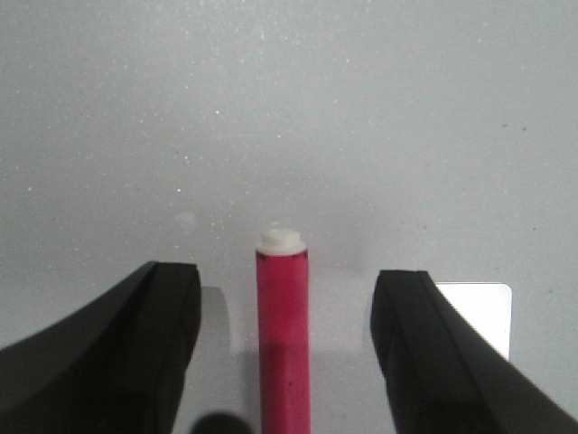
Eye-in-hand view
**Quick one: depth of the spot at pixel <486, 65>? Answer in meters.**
0.130 m

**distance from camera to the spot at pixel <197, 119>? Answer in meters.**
0.129 m

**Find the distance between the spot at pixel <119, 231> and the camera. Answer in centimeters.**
13.1 cm

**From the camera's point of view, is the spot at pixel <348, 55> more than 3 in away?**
yes

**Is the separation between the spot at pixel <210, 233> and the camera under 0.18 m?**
yes

